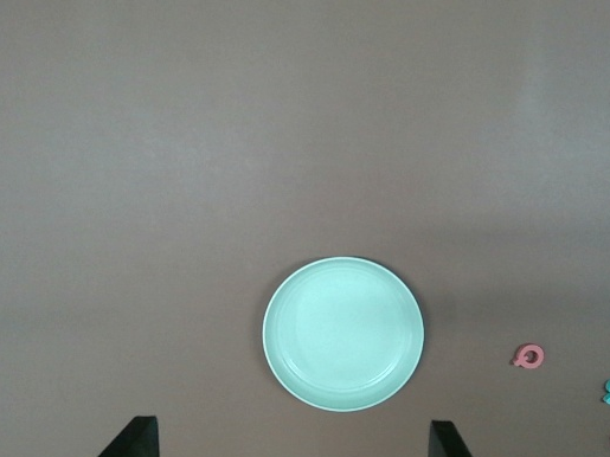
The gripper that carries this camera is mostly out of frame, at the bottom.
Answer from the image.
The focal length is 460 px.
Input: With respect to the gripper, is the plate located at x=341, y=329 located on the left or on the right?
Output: Right, judging by the image.
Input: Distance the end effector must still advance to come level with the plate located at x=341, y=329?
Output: Approximately 42.2 centimeters.
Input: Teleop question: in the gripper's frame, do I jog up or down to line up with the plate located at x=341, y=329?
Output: It's down in the gripper's frame.
